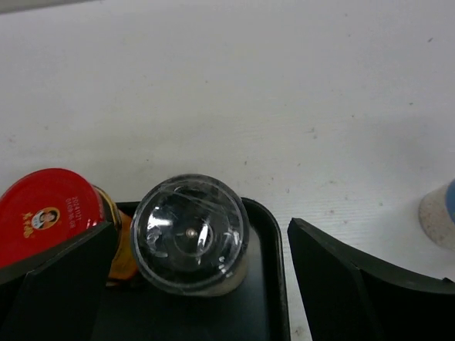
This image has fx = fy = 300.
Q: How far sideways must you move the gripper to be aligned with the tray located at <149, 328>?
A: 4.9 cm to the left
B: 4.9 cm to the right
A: A
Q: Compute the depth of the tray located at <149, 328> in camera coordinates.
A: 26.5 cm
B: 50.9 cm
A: A
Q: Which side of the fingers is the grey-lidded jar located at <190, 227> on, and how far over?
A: 0.6 cm to the left.
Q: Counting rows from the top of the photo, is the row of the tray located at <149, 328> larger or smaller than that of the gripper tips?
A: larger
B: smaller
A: A
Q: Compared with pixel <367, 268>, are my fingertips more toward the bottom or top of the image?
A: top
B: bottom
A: A
